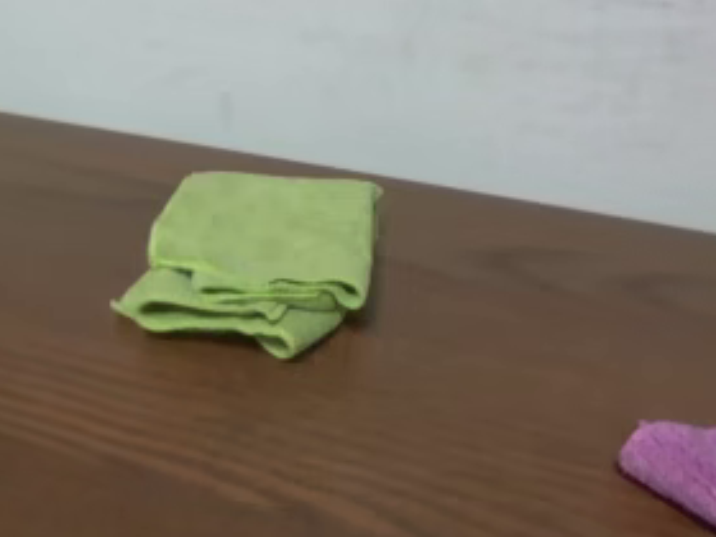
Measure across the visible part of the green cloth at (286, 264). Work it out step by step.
True size ≈ 11.6 cm
Edge pixels: (150, 245), (368, 276)
Size in pixels = √((368 − 150)² + (276 − 245)²) = 220 px
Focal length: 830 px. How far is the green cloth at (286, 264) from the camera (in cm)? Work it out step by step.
Depth = focal length × true size / size in pixels = 830 × 11.6 / 220 = 43.8 cm
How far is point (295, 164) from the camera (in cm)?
64.9
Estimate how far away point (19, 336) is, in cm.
42.7
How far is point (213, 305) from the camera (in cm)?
41.8
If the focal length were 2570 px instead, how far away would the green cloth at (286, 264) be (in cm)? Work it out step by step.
Depth = focal length × true size / size in pixels = 2570 × 11.6 / 220 = 135.5 cm
